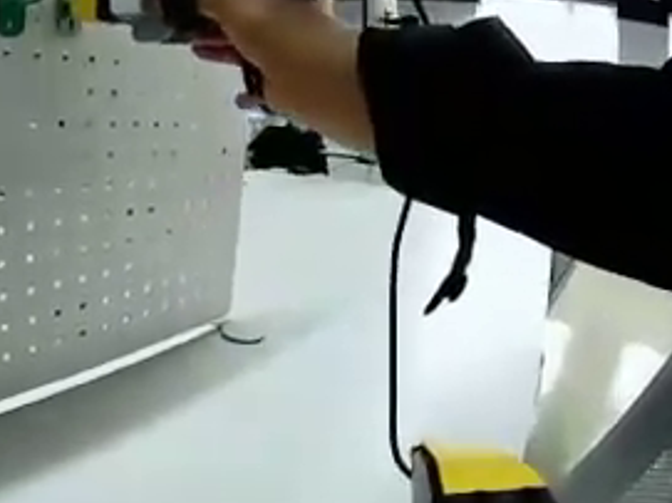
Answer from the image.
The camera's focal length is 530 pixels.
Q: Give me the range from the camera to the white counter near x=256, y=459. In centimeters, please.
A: 37.5 cm.
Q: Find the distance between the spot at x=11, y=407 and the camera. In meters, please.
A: 0.354 m.
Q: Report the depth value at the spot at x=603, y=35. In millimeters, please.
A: 4514 mm.
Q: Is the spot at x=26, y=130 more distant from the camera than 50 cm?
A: No.
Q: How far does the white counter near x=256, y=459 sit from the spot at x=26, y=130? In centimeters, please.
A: 29.8 cm.
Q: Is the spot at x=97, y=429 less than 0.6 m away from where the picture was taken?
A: Yes.
